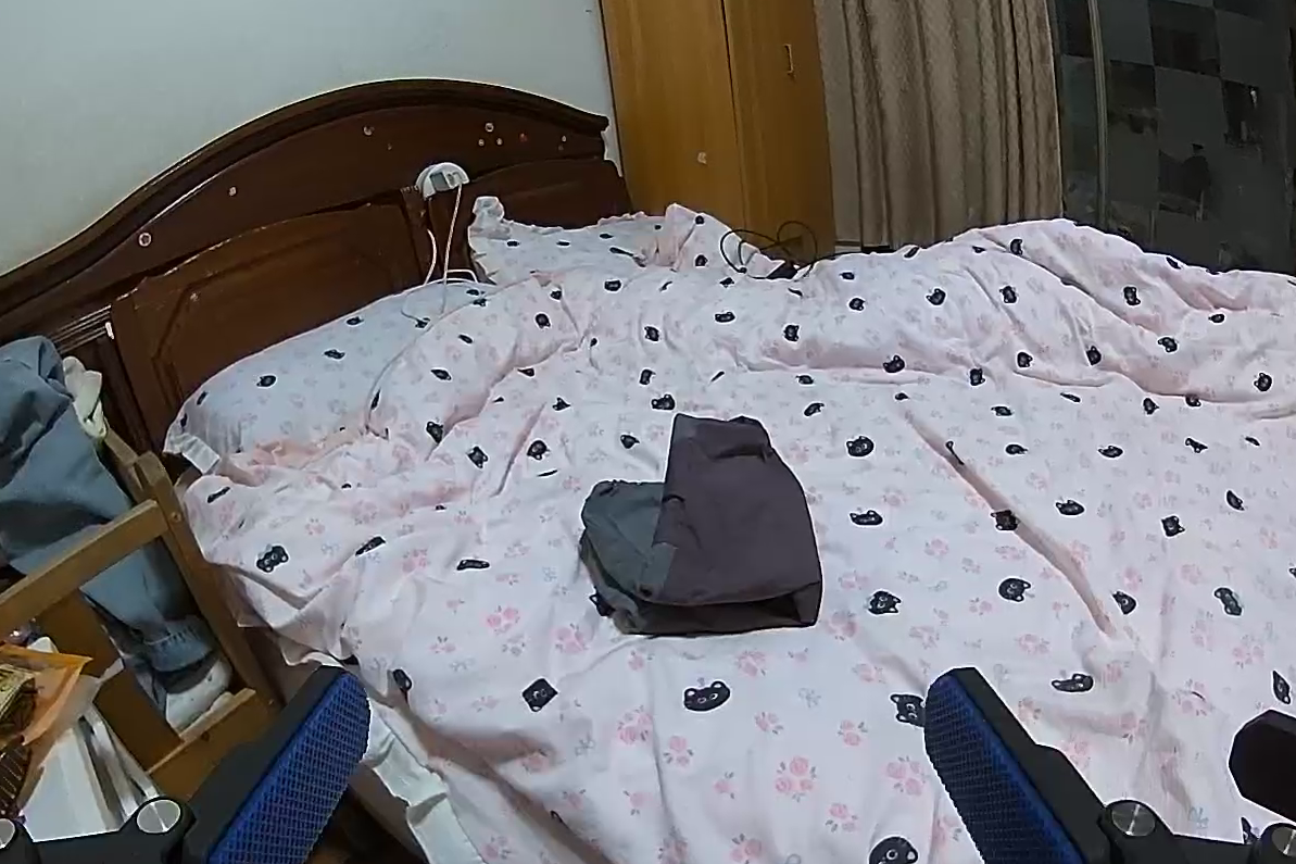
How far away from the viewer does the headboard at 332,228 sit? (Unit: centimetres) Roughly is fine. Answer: Around 117 cm.
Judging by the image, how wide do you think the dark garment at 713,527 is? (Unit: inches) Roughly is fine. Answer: About 8 in.
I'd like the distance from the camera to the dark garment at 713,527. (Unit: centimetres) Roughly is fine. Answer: Estimated at 51 cm.
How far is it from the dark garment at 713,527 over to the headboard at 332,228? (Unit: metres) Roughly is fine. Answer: Close to 1.09 m.
